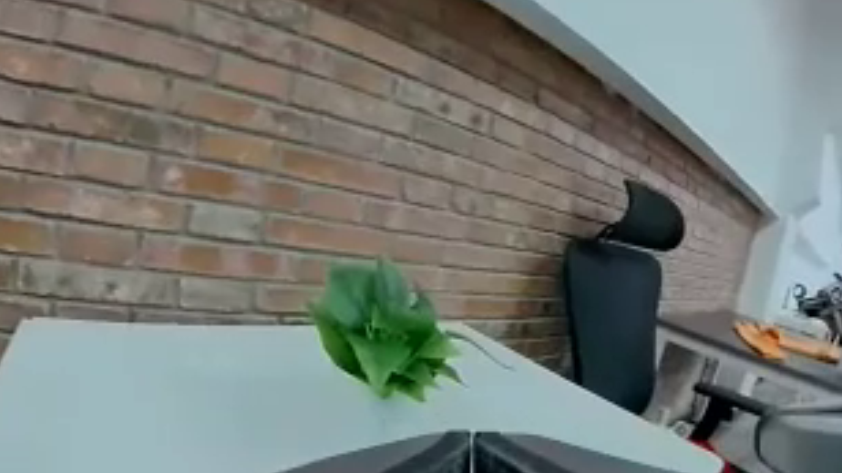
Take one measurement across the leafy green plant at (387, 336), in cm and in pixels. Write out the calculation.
True span ≈ 13.1 cm
Opposite edges: (329, 279), (434, 383)
Span in the image = √((434 − 329)² + (383 − 279)²) = 148 px
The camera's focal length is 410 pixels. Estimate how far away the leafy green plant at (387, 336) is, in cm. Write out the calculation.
Distance from the camera = focal length × true span / span in the image = 410 × 13.1 / 148 = 36.3 cm
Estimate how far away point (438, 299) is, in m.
0.87
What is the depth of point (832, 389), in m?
0.98
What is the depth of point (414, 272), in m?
0.81
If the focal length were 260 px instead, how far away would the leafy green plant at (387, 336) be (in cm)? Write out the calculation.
Distance from the camera = focal length × true span / span in the image = 260 × 13.1 / 148 = 23.0 cm
